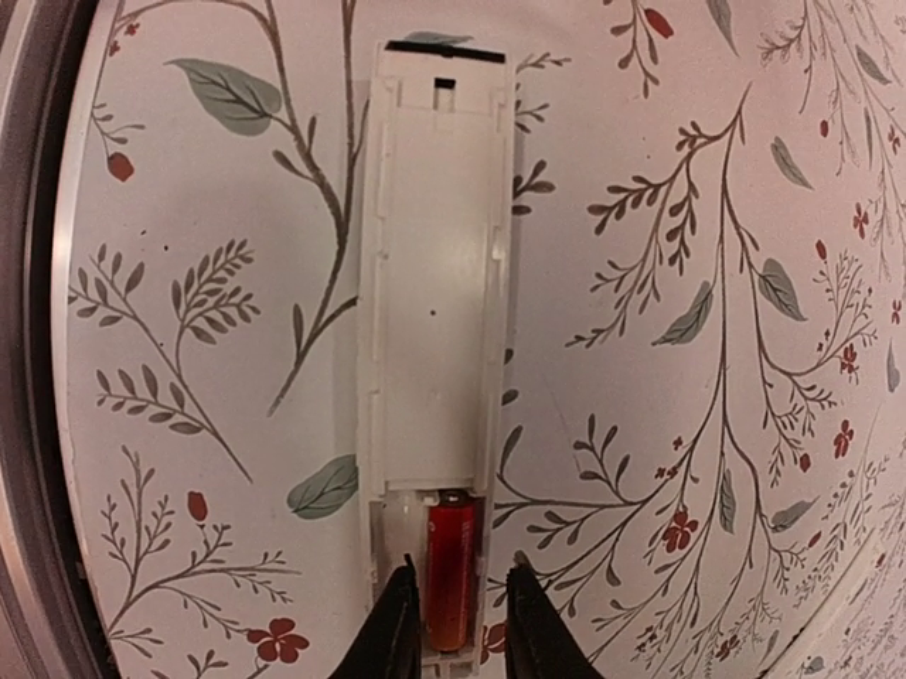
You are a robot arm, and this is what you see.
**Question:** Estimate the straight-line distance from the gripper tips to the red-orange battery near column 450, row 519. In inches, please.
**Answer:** 0.6 inches

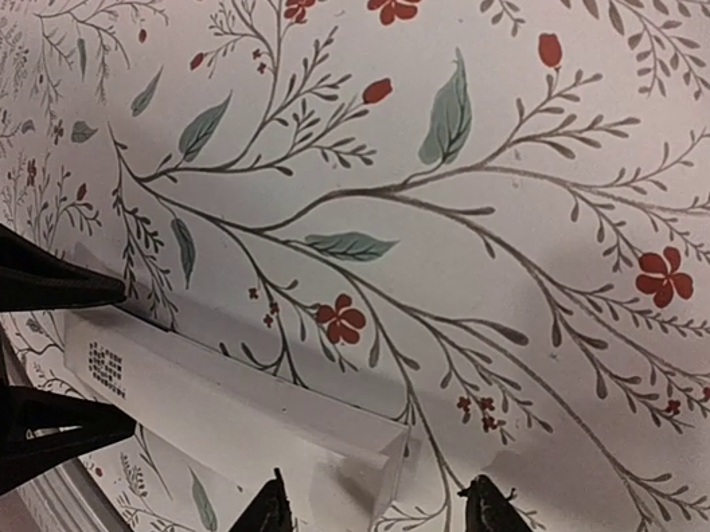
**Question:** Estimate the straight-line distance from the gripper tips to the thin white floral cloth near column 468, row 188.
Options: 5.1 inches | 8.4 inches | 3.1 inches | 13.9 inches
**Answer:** 3.1 inches

